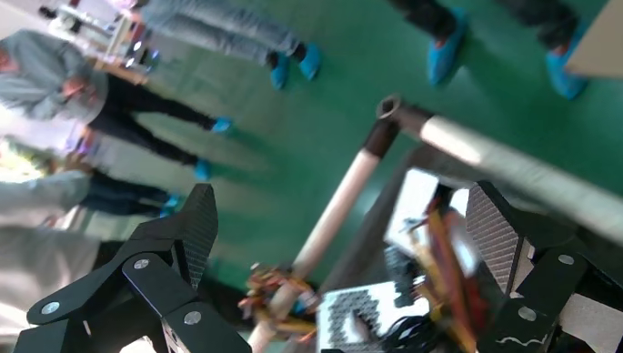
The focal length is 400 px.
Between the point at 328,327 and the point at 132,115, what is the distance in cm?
242.5

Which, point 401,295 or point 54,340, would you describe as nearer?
point 54,340

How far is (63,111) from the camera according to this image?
2242 mm

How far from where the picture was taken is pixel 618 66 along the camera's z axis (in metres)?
0.33

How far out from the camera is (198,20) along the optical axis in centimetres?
207.6

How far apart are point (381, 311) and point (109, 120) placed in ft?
7.99

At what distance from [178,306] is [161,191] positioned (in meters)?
2.87

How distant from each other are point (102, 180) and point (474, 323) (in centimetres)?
268.6

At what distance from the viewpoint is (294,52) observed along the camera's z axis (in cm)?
222.4

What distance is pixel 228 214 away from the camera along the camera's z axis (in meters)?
2.34

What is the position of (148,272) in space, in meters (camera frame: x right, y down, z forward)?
(-0.042, 0.025, 0.103)

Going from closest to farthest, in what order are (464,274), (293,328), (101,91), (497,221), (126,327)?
1. (126,327)
2. (497,221)
3. (464,274)
4. (293,328)
5. (101,91)

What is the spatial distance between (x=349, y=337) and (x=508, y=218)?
1.108ft

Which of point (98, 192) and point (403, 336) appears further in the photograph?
point (98, 192)

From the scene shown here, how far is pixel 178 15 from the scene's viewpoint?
200.2cm

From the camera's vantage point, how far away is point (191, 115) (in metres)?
2.68

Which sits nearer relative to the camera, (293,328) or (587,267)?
(587,267)

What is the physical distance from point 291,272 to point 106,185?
244.2 centimetres

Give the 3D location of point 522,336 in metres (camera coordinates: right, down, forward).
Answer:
(0.043, 0.033, 0.081)

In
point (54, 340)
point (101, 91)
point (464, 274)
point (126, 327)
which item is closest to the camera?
point (54, 340)

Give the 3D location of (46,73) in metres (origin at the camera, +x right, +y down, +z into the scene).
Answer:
(-1.410, -0.551, 2.093)

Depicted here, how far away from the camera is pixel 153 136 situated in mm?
2602

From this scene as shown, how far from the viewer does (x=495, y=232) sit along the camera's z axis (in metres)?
0.13
